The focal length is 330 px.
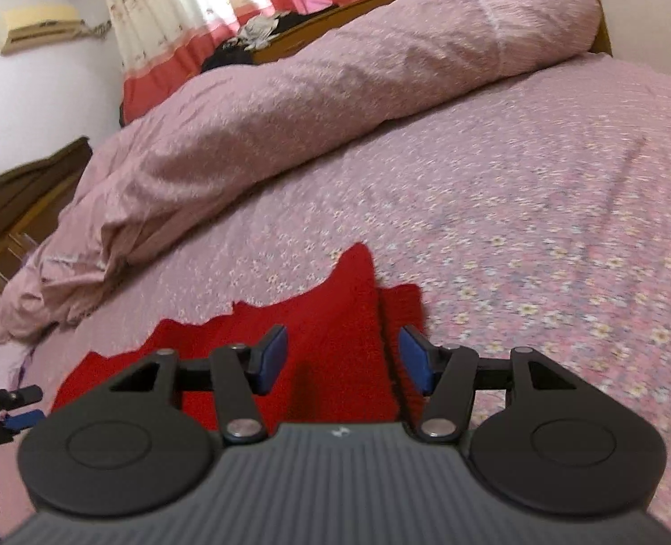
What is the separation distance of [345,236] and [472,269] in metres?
0.144

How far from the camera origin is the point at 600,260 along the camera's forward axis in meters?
0.165

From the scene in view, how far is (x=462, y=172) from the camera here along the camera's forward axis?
308mm

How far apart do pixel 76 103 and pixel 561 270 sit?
8.720ft

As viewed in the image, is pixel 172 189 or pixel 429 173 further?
pixel 172 189

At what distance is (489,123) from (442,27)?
0.199 metres

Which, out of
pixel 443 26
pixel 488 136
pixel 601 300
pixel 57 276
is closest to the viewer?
pixel 601 300

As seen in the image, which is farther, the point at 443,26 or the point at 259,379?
the point at 443,26

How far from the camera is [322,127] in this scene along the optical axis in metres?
0.453

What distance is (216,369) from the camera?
0.268 ft

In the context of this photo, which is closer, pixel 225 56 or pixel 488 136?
pixel 488 136

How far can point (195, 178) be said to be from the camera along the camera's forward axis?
1.602 ft

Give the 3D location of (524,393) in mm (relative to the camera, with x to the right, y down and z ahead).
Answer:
(43, 28, 64)

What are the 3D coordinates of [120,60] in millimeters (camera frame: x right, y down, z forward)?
(-1880, -1788, 1970)

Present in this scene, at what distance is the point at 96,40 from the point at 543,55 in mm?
3130

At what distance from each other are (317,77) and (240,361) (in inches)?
17.80

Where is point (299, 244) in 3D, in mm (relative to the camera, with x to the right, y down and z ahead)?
(-39, -31, 361)

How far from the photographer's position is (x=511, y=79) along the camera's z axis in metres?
0.413

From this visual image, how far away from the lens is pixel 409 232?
0.284 meters

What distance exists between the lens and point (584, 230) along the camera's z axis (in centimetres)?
18.7

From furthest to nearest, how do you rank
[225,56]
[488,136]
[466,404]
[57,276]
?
[225,56], [57,276], [488,136], [466,404]

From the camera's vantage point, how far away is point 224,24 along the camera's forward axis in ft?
6.339

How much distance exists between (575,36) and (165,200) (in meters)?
0.765
